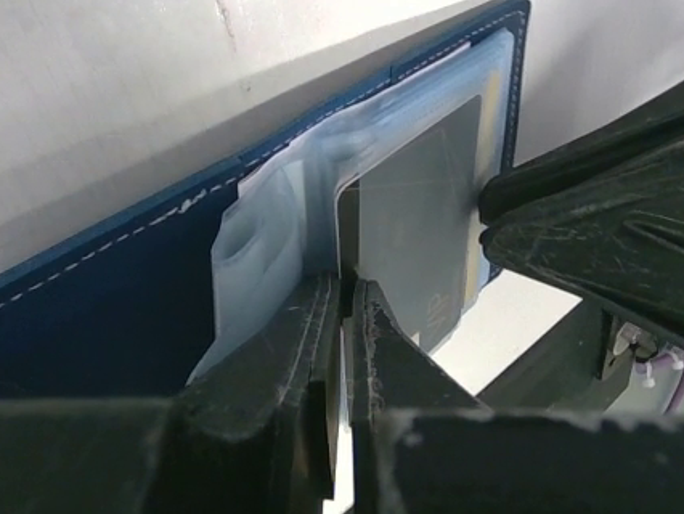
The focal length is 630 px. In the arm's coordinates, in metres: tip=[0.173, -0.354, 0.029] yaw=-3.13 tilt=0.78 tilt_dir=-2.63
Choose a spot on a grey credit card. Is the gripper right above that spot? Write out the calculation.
Grey credit card: at (405, 212)
Going straight down, the gripper lands at: (304, 250)
Gap right in the picture ≈ 0.024 m
Gap up in the picture ≈ 0.008 m
Picture right, in the arm's axes = (cos(yaw), sin(yaw)) = (cos(-3.13), sin(-3.13)) = (-1.000, -0.012)
Picture up, in the arm's axes = (-sin(yaw), cos(yaw)) = (0.012, -1.000)
Move = gap right × picture right + gap up × picture up = 0.024 × (-1.000, -0.012) + 0.008 × (0.012, -1.000) = (-0.024, -0.008) m
New position = tip + move = (0.173, -0.354) + (-0.024, -0.008) = (0.149, -0.362) m
Length of the move = √((-0.024)² + (-0.008)²) = 0.025 m
Lined up (within 0.02 m)? 0.025 ≥ 0.02, so no
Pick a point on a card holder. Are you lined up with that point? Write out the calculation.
Card holder: at (105, 315)
Going straight down, the gripper lands at: (304, 250)
Gap right in the picture ≈ -0.052 m
Gap up in the picture ≈ 0.010 m (as if seen from straight overhead; perspective puts the point's pixel below the landing spot)
Picture right, in the arm's axes = (cos(yaw), sin(yaw)) = (cos(-3.13), sin(-3.13)) = (-1.000, -0.012)
Picture up, in the arm's axes = (-sin(yaw), cos(yaw)) = (0.012, -1.000)
Move = gap right × picture right + gap up × picture up = -0.052 × (-1.000, -0.012) + 0.010 × (0.012, -1.000) = (0.052, -0.009) m
New position = tip + move = (0.173, -0.354) + (0.052, -0.009) = (0.225, -0.363) m
Length of the move = √(0.052² + (-0.009)²) = 0.053 m
Lined up (within 0.02 m)? 0.053 ≥ 0.02, so no
